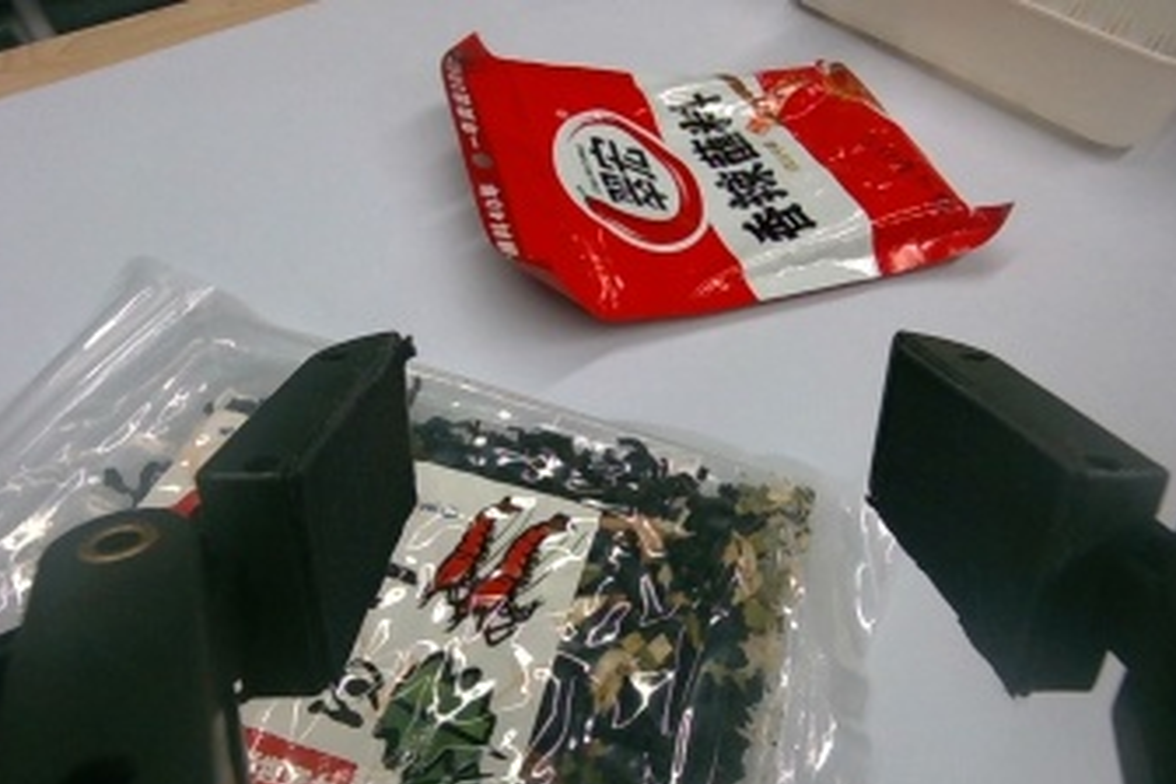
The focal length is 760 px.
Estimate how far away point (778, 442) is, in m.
0.259
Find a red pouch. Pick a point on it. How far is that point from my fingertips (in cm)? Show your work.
Where the fingertips would meet: at (631, 387), depth ≈ 10.8 cm
Red pouch: at (708, 194), depth ≈ 32.9 cm
Ahead = object depth - fingertip depth = 32.9 - 10.8 = 22.1 cm
Right of the fingertips ≈ 4.3 cm
Down from the fingertips ≈ -9.4 cm
Total distance = √(ahead² + right² + down²) = √(22.1² + 4.3² + (-9.4)²) = 24.4 cm
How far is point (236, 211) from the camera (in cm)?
30.4
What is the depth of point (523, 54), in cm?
39.4
